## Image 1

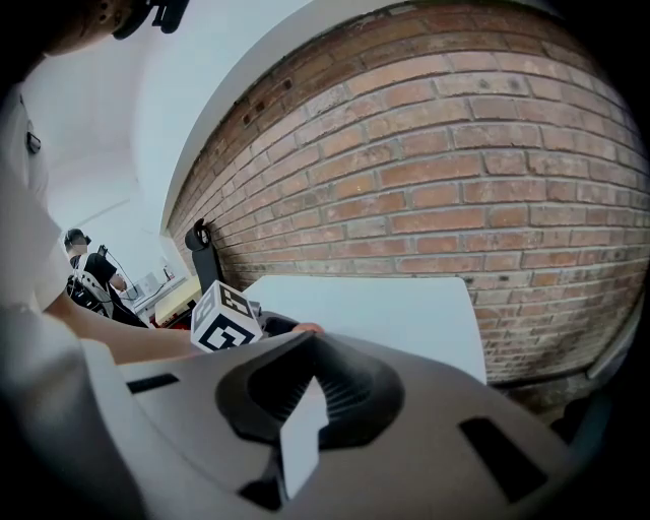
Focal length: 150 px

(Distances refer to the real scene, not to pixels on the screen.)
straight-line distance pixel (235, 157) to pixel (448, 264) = 0.786 meters
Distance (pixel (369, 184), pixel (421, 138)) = 0.156 meters
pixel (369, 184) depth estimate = 0.340 meters
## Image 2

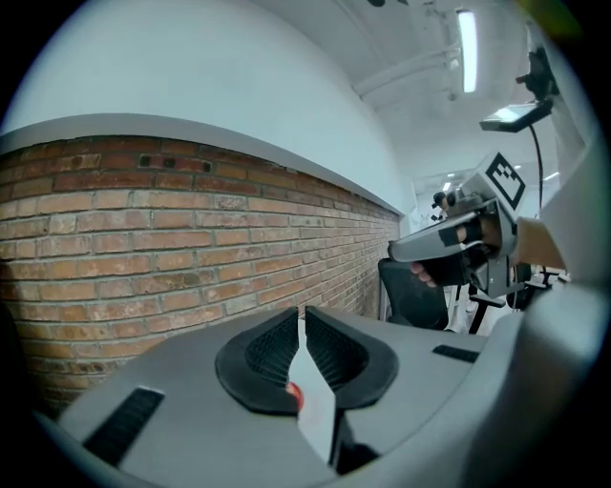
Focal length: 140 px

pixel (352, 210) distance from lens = 1.029 meters
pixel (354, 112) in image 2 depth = 0.979 meters
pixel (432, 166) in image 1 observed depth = 0.255 meters
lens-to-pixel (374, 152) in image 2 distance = 1.210 meters
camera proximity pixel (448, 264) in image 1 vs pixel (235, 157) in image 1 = pixel (448, 264) in image 1
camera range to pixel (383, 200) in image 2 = 1.224 meters
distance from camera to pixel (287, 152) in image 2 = 0.443 meters
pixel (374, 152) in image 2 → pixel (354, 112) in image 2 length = 0.422 meters
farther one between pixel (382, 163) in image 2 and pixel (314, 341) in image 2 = pixel (382, 163) in image 2
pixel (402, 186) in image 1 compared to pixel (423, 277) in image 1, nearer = pixel (402, 186) in image 1
